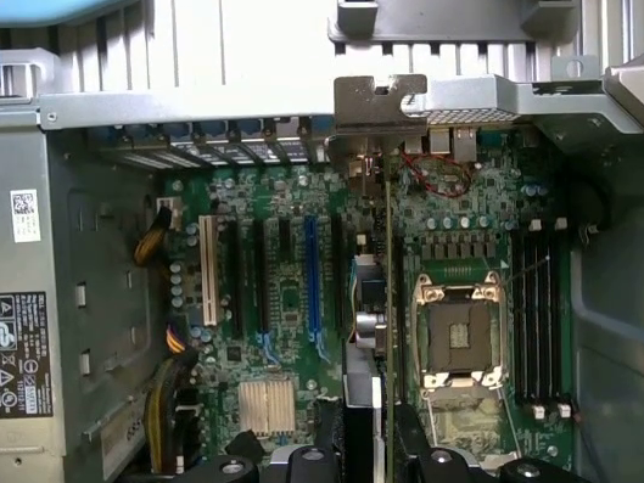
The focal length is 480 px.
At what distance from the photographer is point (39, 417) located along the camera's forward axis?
24.1 cm

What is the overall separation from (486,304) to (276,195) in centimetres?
18.9

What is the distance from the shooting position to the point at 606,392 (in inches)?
13.31

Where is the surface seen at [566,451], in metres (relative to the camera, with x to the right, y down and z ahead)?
(0.201, 0.173, 0.388)

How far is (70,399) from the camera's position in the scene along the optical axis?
0.818 ft

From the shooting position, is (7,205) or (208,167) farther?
(208,167)

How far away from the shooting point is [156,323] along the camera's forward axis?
1.228 feet

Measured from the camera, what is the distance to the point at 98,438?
278 mm

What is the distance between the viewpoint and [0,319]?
0.238m

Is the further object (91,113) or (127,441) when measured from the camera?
(127,441)

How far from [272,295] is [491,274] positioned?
0.580 ft

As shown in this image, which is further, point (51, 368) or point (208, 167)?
point (208, 167)

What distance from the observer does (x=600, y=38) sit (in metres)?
0.395

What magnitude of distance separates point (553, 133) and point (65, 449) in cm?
34.2

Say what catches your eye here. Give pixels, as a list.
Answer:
- gpu (386, 305)
- bracket (365, 106)

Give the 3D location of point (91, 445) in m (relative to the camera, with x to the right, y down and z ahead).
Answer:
(-0.129, 0.115, 0.270)

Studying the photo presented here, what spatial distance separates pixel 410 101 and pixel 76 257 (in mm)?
196

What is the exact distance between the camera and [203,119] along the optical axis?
0.766 ft
